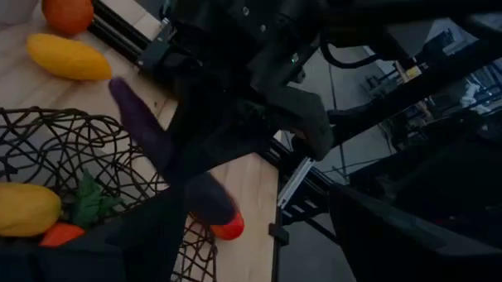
Question: Which half of the photo, right or left, would you crop off to keep the carrot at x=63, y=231?
Answer: right

Question: Where should a robot be, right or left of the carrot, to pull it away from the side edge of the picture it's nearest?
Answer: right

